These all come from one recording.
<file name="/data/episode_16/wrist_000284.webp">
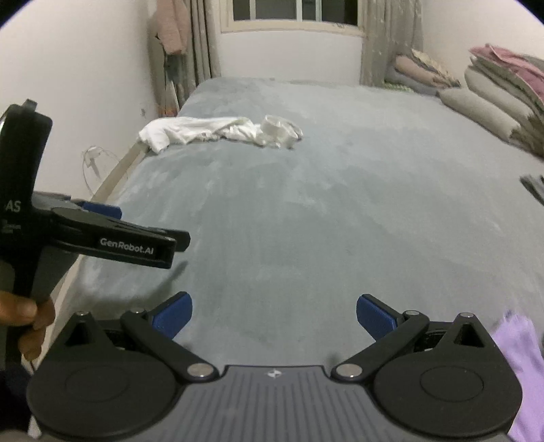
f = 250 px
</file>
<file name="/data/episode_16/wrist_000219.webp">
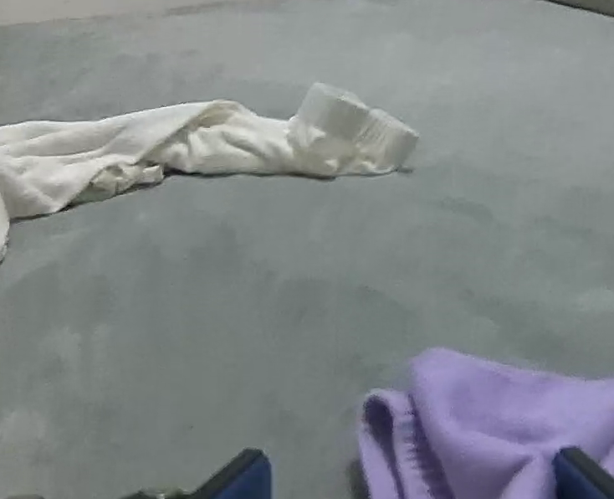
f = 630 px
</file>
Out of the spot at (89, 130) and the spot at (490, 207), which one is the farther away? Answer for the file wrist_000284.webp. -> spot at (89, 130)
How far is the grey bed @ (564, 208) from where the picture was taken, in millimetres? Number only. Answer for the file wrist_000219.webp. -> 357
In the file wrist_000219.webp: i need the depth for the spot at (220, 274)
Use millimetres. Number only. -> 281
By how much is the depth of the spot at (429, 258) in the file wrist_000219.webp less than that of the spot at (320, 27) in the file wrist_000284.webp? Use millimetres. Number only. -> 1536
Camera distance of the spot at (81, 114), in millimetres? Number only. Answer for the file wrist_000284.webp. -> 916
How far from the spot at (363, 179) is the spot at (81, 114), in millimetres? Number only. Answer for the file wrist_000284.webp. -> 1376
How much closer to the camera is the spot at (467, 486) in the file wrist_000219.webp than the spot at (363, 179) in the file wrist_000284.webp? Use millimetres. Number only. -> 229
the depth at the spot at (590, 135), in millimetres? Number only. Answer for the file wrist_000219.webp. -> 489
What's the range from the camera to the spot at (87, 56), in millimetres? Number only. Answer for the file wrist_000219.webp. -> 841
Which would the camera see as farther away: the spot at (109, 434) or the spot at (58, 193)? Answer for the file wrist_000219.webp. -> spot at (58, 193)
